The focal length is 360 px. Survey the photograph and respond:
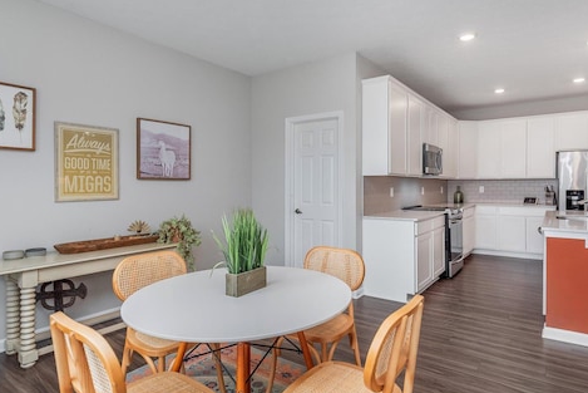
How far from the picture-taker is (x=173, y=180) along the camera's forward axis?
3909 mm

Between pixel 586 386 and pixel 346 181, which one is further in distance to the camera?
pixel 346 181

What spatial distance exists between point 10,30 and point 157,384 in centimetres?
289

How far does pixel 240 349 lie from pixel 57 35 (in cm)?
303

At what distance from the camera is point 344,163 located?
158 inches

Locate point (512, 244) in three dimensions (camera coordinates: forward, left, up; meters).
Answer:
(5.76, -3.58, -0.77)

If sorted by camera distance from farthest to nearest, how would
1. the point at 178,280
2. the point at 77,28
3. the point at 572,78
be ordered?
the point at 572,78 → the point at 77,28 → the point at 178,280

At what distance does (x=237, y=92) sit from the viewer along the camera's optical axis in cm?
465

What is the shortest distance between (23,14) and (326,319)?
3262mm

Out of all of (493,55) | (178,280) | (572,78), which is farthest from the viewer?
(572,78)

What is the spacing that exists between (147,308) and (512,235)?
19.4ft

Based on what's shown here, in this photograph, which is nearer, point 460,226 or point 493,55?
point 493,55

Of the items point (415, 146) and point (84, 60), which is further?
point (415, 146)

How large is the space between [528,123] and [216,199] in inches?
205

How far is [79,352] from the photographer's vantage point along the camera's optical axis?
1.09 m

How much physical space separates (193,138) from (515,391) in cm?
368

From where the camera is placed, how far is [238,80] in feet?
15.3

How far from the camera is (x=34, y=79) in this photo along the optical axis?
289 cm

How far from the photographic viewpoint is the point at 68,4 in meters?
2.93

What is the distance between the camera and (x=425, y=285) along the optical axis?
4.05 m

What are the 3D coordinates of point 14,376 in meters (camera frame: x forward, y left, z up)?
(2.44, 1.84, -1.18)

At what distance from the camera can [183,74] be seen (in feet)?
13.1

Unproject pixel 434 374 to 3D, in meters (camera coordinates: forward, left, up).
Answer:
(2.37, -0.93, -1.18)
